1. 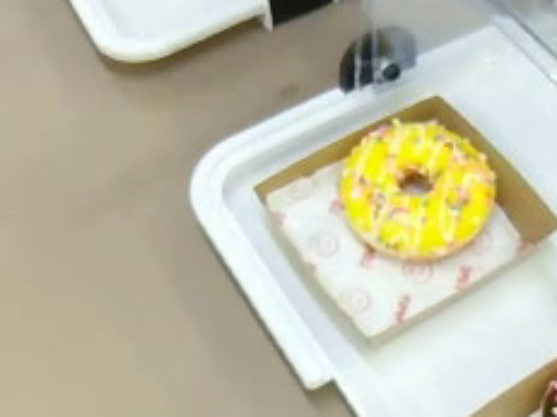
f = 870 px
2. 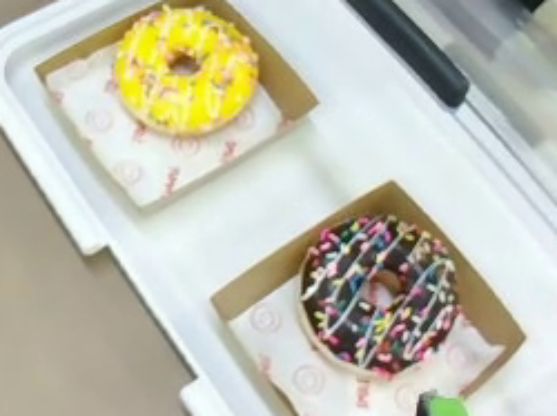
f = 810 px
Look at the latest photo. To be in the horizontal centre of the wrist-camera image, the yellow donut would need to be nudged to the right.
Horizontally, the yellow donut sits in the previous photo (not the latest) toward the right.
